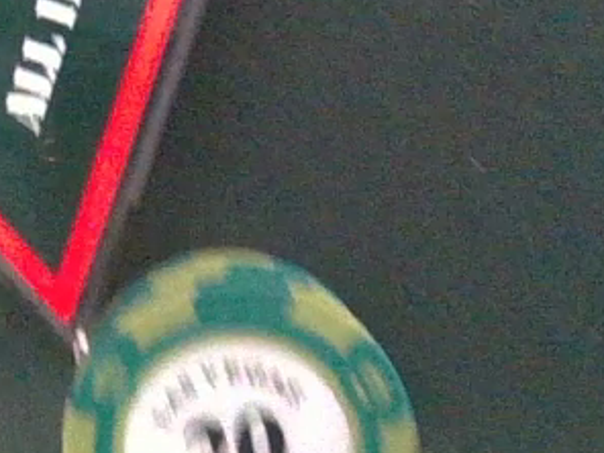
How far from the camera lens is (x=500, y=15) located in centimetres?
10.5

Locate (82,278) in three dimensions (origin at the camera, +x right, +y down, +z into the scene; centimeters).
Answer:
(-2.6, 0.6, 9.2)

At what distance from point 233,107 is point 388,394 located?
0.039 meters

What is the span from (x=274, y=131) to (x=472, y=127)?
2.5 centimetres

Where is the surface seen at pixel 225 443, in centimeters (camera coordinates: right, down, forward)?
(-0.9, 2.4, 8.9)

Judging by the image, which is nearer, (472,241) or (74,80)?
(74,80)

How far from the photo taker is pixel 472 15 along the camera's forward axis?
10.5cm

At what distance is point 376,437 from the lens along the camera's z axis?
0.092 metres

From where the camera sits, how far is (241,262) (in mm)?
93

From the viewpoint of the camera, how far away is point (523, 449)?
114mm

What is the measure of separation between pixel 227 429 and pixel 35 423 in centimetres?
3.1

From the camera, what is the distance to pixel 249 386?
0.291 ft

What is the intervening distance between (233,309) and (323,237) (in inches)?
0.86

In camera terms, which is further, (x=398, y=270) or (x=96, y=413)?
(x=398, y=270)

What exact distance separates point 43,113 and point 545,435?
0.258 feet

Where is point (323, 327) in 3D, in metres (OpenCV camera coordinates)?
(0.002, 0.011, 0.090)

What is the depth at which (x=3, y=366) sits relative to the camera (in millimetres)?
101

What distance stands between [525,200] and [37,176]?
6.2 cm

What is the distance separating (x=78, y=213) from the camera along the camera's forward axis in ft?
0.298

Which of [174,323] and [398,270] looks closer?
[174,323]

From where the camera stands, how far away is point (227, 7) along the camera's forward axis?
10.0 centimetres
